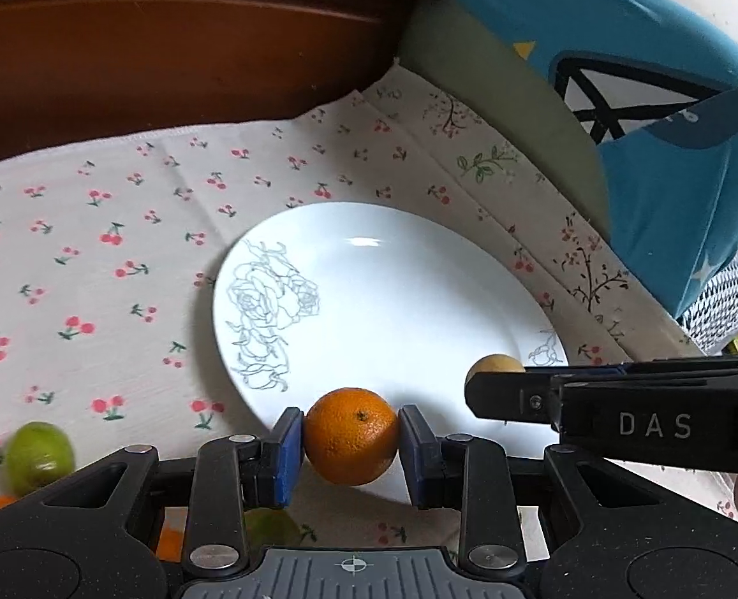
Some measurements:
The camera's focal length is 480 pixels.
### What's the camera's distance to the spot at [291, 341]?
23.2 cm.

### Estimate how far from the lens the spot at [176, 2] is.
27.0 cm.

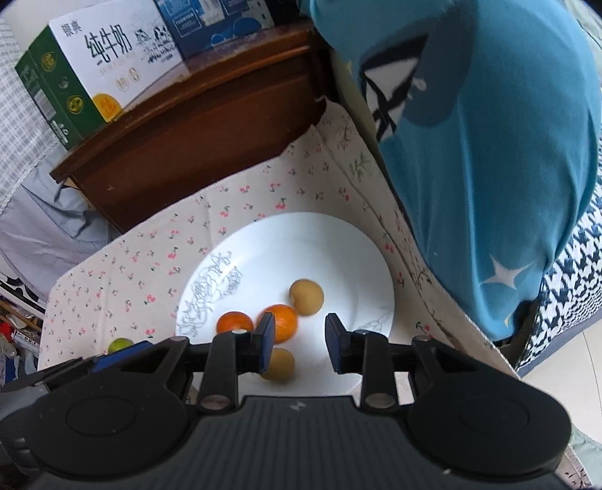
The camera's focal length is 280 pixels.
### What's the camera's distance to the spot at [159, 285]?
31.7 cm.

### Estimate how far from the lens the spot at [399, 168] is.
14.6 cm.

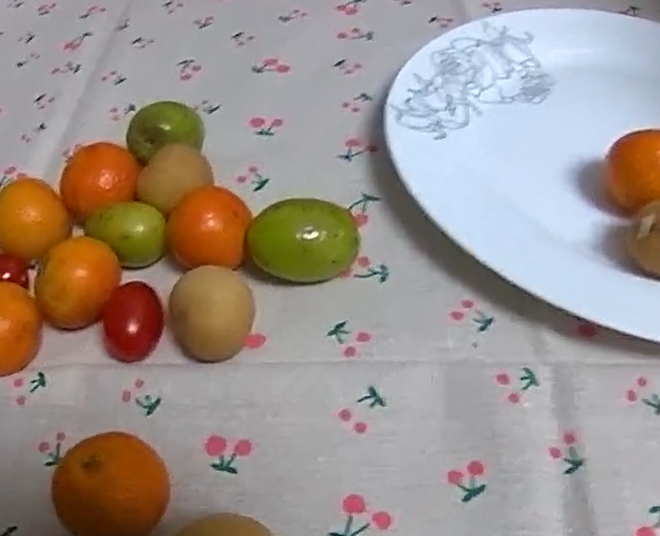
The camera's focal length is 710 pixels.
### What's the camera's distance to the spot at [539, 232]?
23.6 cm.

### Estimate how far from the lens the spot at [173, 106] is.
27.7 cm.

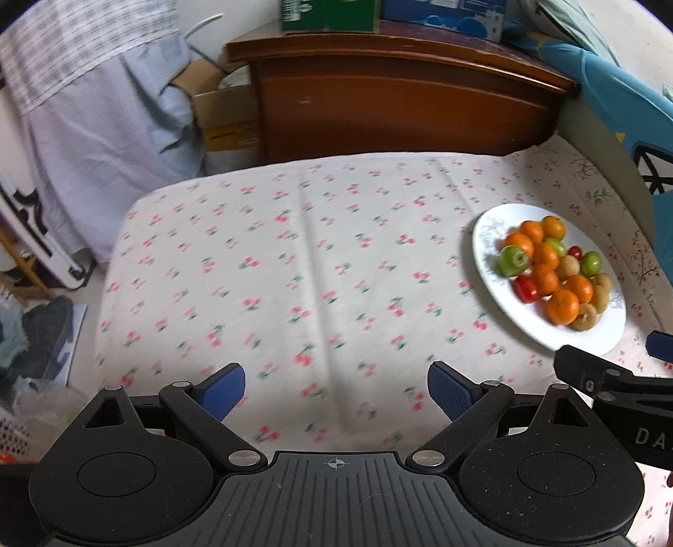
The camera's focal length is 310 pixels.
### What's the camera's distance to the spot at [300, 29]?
27.7 cm.

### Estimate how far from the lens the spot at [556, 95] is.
31.6 cm.

